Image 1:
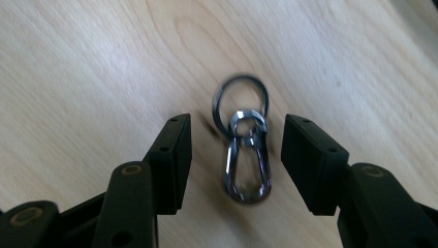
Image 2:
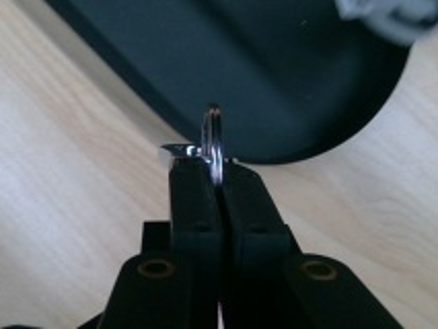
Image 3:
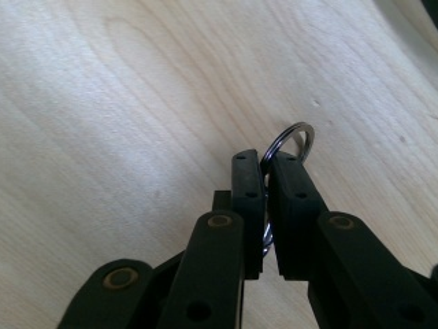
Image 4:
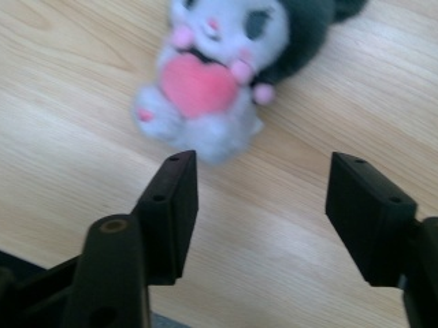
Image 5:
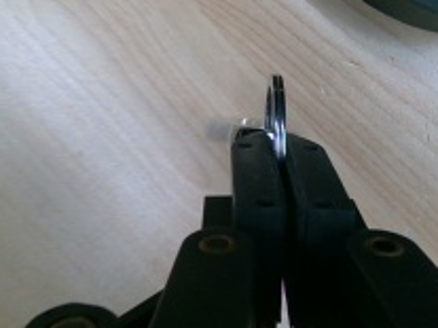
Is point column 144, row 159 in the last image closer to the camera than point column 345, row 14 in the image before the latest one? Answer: no
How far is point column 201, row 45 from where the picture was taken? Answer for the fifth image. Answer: 18.5 cm
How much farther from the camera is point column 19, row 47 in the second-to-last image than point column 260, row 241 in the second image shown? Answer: 8.8 cm
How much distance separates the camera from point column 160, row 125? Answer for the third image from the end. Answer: 11.5 cm
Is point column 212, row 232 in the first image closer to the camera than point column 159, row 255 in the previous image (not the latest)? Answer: no
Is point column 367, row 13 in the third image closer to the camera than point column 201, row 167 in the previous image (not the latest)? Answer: yes
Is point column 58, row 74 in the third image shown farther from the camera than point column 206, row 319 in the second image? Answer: yes
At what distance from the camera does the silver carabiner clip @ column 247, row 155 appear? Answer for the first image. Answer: 11.4 cm
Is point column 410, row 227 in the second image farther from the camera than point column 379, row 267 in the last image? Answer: yes
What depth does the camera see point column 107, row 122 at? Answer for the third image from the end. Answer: 11.4 cm
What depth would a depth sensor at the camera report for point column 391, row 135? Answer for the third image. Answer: 11.7 cm
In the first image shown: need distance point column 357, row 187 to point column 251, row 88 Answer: 6.2 cm
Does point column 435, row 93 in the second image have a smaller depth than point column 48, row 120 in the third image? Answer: no
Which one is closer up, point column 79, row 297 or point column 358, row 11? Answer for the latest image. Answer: point column 358, row 11
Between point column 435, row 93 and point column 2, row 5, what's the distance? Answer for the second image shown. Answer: 25.8 cm
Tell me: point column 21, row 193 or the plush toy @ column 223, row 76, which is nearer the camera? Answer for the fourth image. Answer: the plush toy @ column 223, row 76
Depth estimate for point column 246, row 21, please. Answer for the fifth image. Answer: 18.3 cm
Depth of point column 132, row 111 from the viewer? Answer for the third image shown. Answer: 11.4 cm
